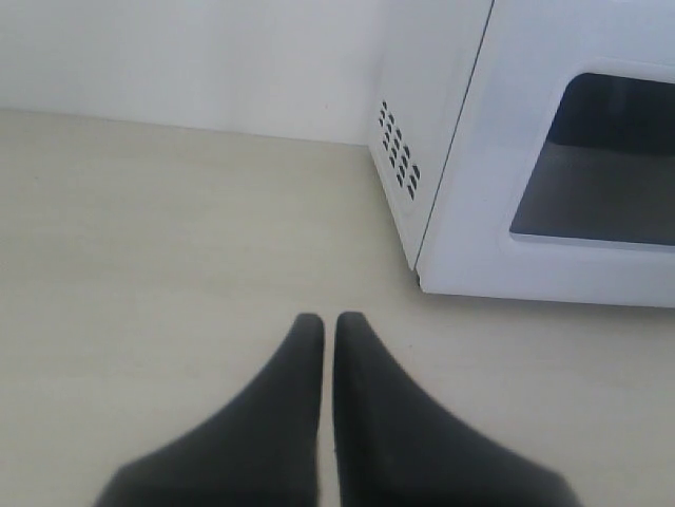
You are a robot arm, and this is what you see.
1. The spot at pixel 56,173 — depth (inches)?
21.2 in
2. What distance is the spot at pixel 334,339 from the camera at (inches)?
4.2 in
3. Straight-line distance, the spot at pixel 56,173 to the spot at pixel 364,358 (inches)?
21.2 in
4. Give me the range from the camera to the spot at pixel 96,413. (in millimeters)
313 mm
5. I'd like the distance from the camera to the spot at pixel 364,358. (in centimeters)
9.3 cm
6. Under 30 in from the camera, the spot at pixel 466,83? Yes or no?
yes
